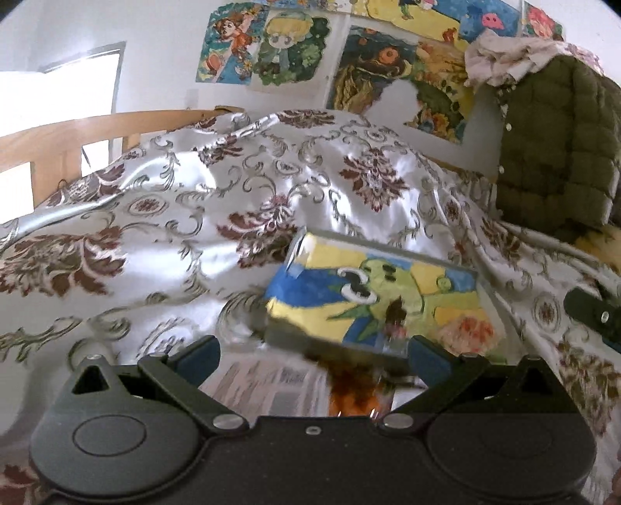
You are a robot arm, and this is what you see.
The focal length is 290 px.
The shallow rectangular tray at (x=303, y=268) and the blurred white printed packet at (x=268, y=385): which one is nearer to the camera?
It's the blurred white printed packet.

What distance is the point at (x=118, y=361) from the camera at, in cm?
About 20.1 centimetres from the camera.

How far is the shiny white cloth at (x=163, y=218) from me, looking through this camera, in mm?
I'd say 396 millimetres.

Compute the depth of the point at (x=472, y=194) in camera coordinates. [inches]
It's 34.1 inches away.

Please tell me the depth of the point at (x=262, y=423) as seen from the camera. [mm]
59 millimetres.

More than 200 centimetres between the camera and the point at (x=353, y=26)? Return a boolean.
False

